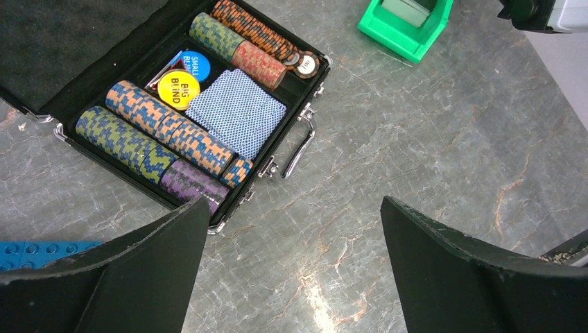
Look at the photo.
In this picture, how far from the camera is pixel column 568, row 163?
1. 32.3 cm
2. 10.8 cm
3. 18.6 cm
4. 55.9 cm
4.
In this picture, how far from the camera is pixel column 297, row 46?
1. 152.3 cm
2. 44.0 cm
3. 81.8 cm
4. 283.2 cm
2.
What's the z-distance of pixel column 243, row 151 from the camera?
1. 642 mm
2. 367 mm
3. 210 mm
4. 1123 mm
2.
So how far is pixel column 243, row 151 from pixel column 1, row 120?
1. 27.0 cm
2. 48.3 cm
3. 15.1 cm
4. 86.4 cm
1.
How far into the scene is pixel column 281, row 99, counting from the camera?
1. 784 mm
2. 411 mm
2.
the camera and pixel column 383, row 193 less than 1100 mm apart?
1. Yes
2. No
1.
